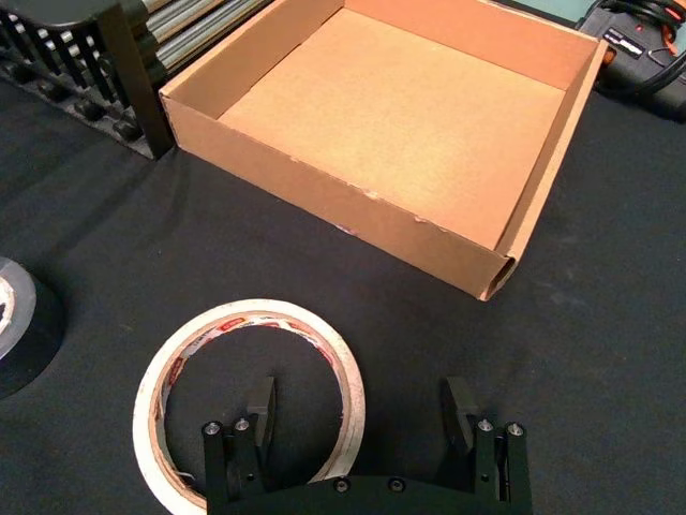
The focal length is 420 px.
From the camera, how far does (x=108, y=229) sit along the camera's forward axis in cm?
22.2

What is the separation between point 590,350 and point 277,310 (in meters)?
0.150

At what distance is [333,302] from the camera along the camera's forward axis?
0.206 metres

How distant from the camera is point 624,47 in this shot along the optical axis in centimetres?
27.9

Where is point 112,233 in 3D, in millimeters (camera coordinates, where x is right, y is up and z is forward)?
(-123, 16, 220)

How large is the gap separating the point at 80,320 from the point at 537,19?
32.9 cm

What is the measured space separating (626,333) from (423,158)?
144 millimetres

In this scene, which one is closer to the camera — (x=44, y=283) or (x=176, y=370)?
(x=176, y=370)

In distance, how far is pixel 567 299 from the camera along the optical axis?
8.40 inches

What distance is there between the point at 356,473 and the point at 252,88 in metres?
0.245

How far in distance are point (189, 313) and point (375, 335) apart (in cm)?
8.8

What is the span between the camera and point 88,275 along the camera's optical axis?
0.207m

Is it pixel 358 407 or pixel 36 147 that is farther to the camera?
pixel 36 147

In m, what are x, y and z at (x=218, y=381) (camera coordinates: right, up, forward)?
(-0.056, -0.051, 0.183)

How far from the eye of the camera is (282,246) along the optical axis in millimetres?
222

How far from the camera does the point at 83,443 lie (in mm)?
167

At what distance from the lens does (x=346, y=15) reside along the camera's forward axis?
34.0 centimetres

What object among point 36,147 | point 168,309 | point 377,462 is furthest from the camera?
point 36,147

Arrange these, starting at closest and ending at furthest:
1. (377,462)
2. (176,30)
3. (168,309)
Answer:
(377,462) → (168,309) → (176,30)

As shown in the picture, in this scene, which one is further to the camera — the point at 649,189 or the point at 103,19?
the point at 649,189

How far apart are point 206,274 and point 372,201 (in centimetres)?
9.0

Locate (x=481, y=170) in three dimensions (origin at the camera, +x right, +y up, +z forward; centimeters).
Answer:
(8.3, 5.7, 25.7)

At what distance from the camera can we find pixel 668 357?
200 millimetres
